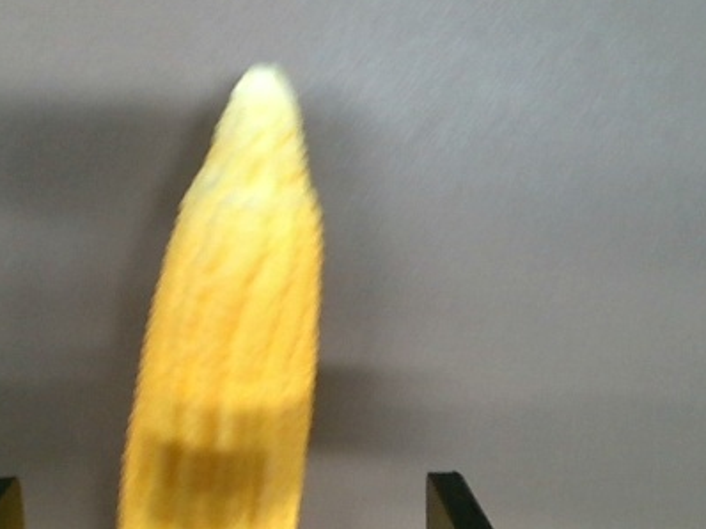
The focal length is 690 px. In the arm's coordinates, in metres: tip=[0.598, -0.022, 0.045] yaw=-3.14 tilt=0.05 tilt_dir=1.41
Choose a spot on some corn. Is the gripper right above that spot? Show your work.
Corn: at (226, 380)
Where the gripper would land: (227, 483)
Gap right in the image ≈ 0.001 m
Gap up in the image ≈ 0.026 m
Image right, in the arm's axes = (cos(yaw), sin(yaw)) = (cos(-3.14), sin(-3.14)) = (-1.000, -0.002)
Image up, in the arm's axes = (-sin(yaw), cos(yaw)) = (0.002, -1.000)
Move = gap right × image right + gap up × image up = 0.001 × (-1.000, -0.002) + 0.026 × (0.002, -1.000) = (-0.001, -0.026) m
New position = tip + move = (0.598, -0.022) + (-0.001, -0.026) = (0.597, -0.048) m
Length of the move = √((-0.001)² + (-0.026)²) = 0.026 m
Lined up (within 0.02 m)? 0.026 ≥ 0.02, so no
